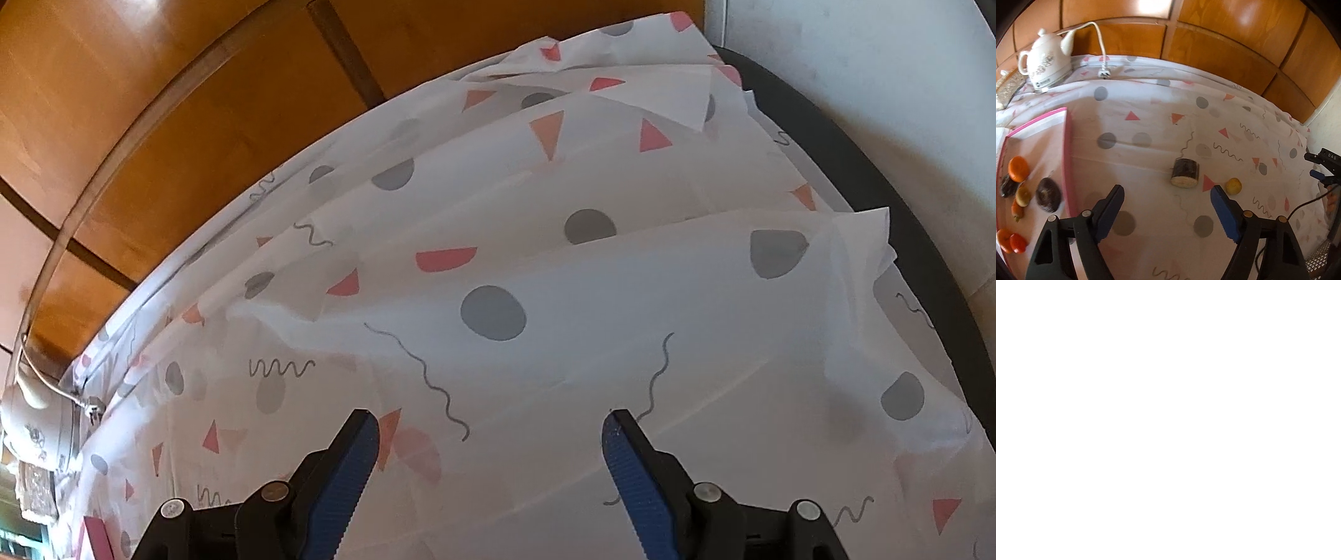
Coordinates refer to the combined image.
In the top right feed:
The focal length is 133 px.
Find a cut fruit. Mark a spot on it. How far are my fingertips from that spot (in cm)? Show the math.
Where the fingertips would meet: at (1166, 184), depth ≈ 13.1 cm
Cut fruit: at (1185, 176), depth ≈ 15.3 cm
Forward = object depth - fingertip depth = 15.3 - 13.1 = 2.2 cm
Right of the fingertips ≈ 2.1 cm
Down from the fingertips ≈ -0.4 cm
Distance = sqrt(forward^2 + right^2 + down^2) = sqrt(2.2^2 + 2.1^2 + (-0.4)^2) = 3.1 cm
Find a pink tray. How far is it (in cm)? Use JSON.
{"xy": [1068, 150], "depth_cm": 15.0}
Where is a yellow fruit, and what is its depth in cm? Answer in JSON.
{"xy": [1233, 185], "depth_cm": 17.3}
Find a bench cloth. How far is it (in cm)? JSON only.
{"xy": [1146, 120], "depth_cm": 22.6}
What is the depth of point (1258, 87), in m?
0.35
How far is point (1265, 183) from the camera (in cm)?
21.2
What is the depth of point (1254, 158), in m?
0.24
